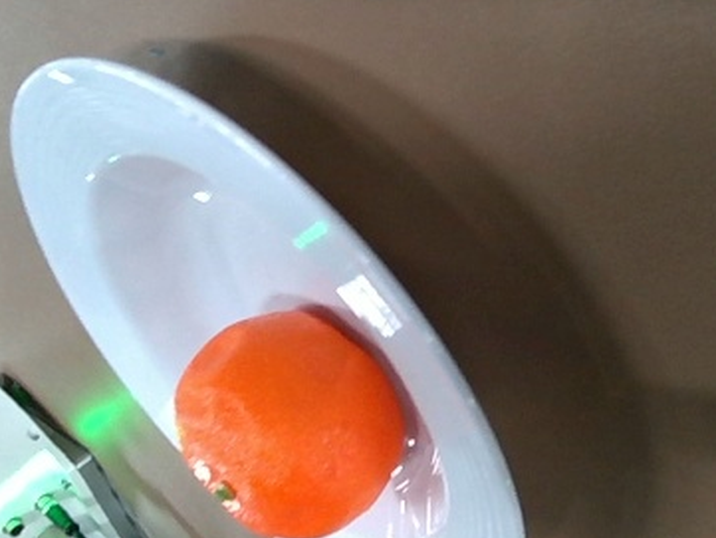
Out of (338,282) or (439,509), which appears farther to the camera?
(439,509)

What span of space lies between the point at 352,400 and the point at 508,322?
0.054 metres

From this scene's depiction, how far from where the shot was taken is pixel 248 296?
0.272m

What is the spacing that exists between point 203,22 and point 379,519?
6.83 inches

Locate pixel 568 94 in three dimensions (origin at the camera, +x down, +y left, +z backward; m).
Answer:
(-0.034, -0.041, -0.147)

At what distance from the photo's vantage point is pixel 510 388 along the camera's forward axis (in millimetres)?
214

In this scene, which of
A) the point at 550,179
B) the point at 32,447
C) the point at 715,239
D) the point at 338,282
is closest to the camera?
the point at 715,239

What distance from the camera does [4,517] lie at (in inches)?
27.51

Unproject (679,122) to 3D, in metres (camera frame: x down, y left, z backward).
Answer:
(-0.027, -0.058, -0.133)

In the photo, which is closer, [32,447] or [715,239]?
[715,239]

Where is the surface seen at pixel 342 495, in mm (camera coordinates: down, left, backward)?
(68, 4, -232)

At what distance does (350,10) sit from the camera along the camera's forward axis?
0.177m

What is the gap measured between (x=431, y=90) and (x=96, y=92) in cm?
9.4

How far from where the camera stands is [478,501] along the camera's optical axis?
0.666ft

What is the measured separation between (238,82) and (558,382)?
122 mm

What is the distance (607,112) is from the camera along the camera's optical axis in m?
0.143

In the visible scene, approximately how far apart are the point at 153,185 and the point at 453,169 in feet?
0.370

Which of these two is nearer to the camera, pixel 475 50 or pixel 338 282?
pixel 475 50

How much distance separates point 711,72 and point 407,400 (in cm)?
14.3

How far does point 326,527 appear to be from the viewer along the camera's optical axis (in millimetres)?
241

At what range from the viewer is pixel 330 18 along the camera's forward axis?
183 mm

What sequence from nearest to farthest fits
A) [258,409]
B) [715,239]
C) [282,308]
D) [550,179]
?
[715,239] < [550,179] < [258,409] < [282,308]

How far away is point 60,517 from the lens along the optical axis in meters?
0.701
